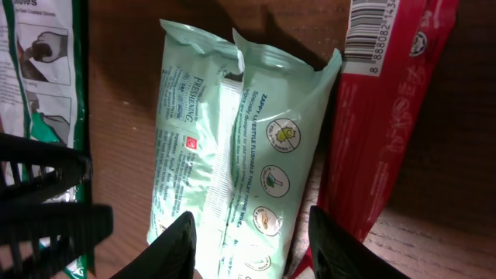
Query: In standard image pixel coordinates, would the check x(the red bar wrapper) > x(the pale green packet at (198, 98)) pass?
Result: Yes
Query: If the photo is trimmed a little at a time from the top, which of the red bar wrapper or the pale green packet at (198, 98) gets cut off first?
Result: The red bar wrapper
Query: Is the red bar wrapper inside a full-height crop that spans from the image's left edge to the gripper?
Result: No
